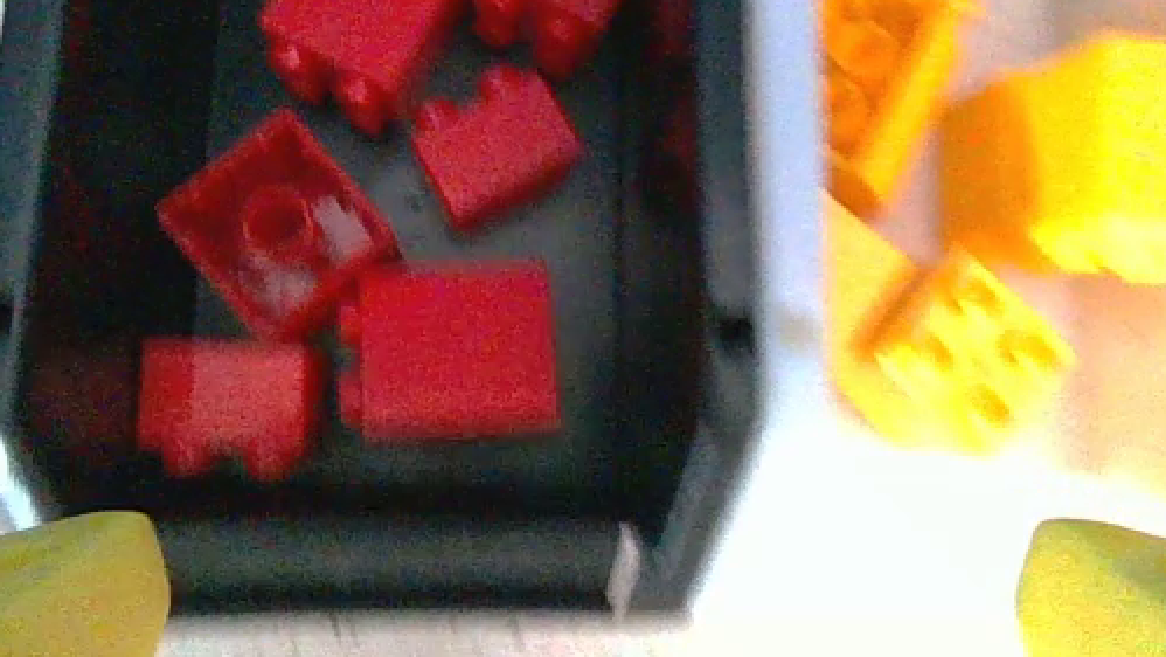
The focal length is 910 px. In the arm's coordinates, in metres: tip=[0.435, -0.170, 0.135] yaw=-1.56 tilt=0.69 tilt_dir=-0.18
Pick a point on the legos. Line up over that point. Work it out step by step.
Legos: pixel (447, 349)
Going straight down, the gripper lands at: (510, 480)
Error right in the picture ≈ -0.015 m
Error up in the picture ≈ 0.027 m
Picture right, in the arm's axes = (cos(yaw), sin(yaw)) = (cos(-1.56), sin(-1.56)) = (0.011, -1.000)
Picture up, in the arm's axes = (-sin(yaw), cos(yaw)) = (1.000, 0.011)
Move = error right · picture right + error up · picture up = -0.015 · (0.011, -1.000) + 0.027 · (1.000, 0.011) = (0.027, 0.015) m
Goal = tip + move = (0.435, -0.170) + (0.027, 0.015) = (0.462, -0.155) m
Length of the move = √(0.027² + 0.015²) = 0.031 m
Lined up before moving (within 0.02 m)? 0.031 ≥ 0.02, so no
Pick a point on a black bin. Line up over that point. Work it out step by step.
Black bin: pixel (26, 139)
Going straight down, the gripper lands at: (510, 480)
Error right in the picture ≈ -0.079 m
Error up in the picture ≈ 0.055 m
Picture right, in the arm's axes = (cos(yaw), sin(yaw)) = (cos(-1.56), sin(-1.56)) = (0.011, -1.000)
Picture up, in the arm's axes = (-sin(yaw), cos(yaw)) = (1.000, 0.011)
Move = error right · picture right + error up · picture up = -0.079 · (0.011, -1.000) + 0.055 · (1.000, 0.011) = (0.054, 0.080) m
Goal = tip + move = (0.435, -0.170) + (0.054, 0.080) = (0.489, -0.090) m
Length of the move = √(0.054² + 0.080²) = 0.097 m
Lined up before moving (within 0.02 m)? 0.097 ≥ 0.02, so no
